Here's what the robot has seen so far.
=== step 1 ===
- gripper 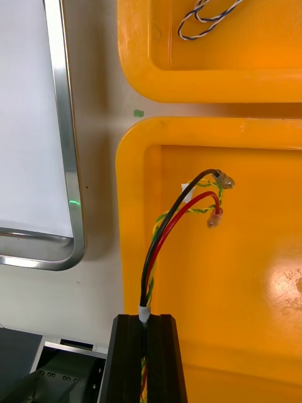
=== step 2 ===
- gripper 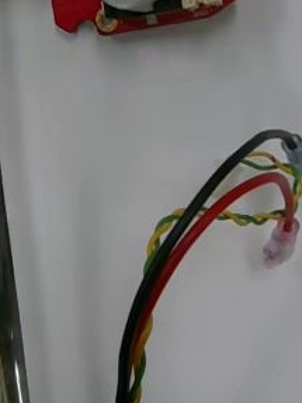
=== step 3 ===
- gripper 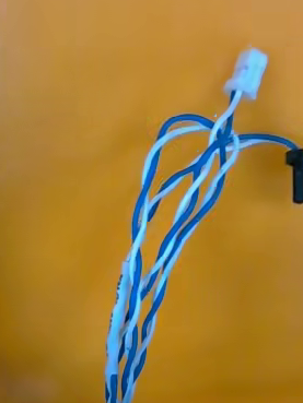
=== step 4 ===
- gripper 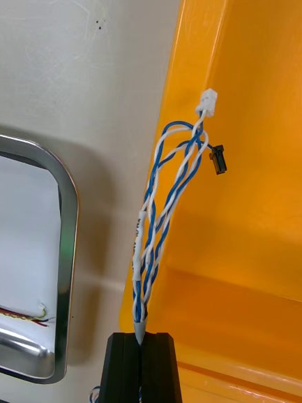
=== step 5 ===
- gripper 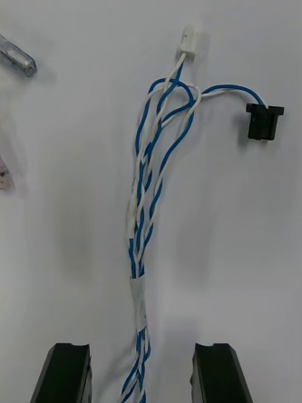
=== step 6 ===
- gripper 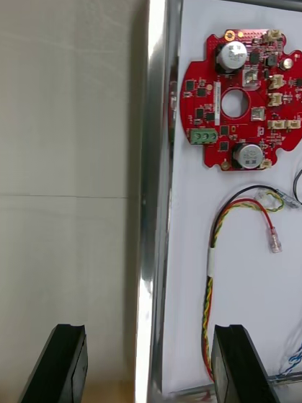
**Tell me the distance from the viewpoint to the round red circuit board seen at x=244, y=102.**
20.0 centimeters

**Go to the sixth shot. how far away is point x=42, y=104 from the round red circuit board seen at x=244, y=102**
13.6 centimeters

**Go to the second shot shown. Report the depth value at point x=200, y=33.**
14.4 centimeters

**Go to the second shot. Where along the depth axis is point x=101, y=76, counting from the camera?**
15.0 centimeters

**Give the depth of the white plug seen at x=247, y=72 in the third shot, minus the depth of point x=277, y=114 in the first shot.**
-8.6 centimeters

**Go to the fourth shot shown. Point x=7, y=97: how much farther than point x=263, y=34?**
3.8 centimeters

